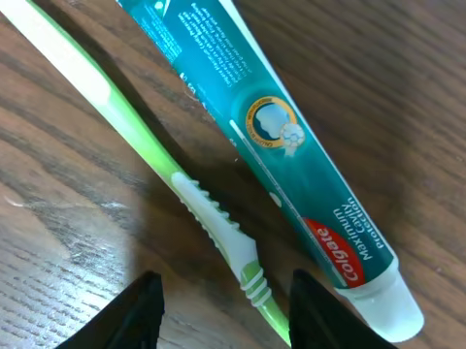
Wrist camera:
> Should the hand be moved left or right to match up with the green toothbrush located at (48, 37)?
left
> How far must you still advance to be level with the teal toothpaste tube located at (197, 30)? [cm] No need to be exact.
4
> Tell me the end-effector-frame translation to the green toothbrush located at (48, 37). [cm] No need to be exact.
left by 5 / up by 7 / forward by 4
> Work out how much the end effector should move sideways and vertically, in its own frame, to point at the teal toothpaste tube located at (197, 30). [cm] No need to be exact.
left by 1 / up by 7
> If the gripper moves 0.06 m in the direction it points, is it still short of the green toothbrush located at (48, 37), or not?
nope
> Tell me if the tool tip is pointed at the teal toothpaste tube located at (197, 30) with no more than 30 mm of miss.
nope
